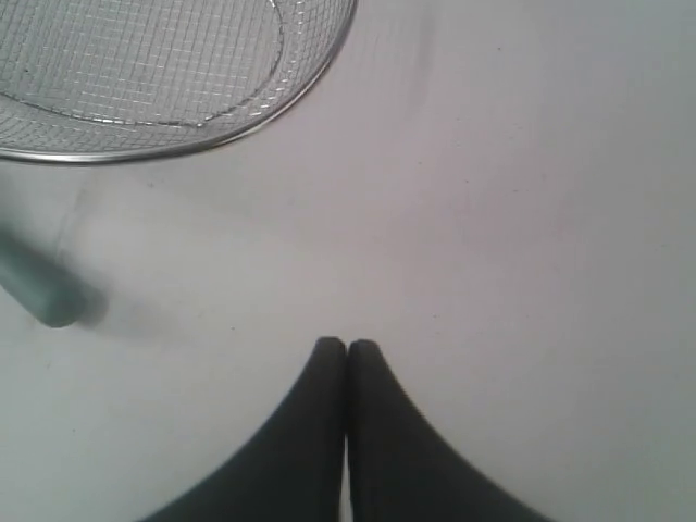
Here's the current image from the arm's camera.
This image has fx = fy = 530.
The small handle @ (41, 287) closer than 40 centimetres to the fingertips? yes
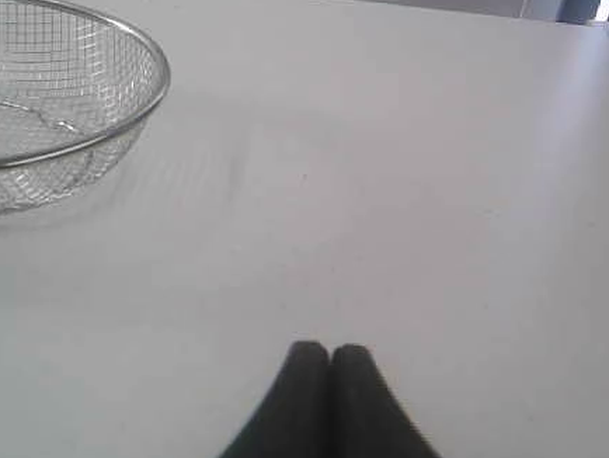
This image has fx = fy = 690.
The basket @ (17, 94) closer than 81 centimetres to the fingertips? yes
